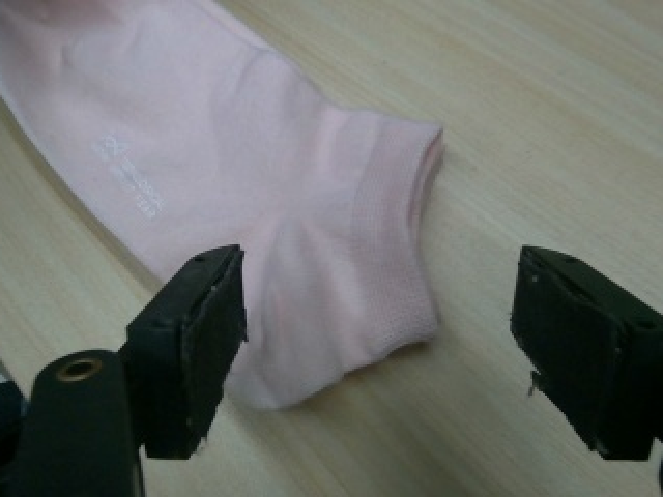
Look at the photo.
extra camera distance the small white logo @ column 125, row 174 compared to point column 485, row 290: 24mm
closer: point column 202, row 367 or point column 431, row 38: point column 202, row 367
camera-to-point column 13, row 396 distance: 174mm
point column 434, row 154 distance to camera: 144mm
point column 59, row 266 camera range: 155mm
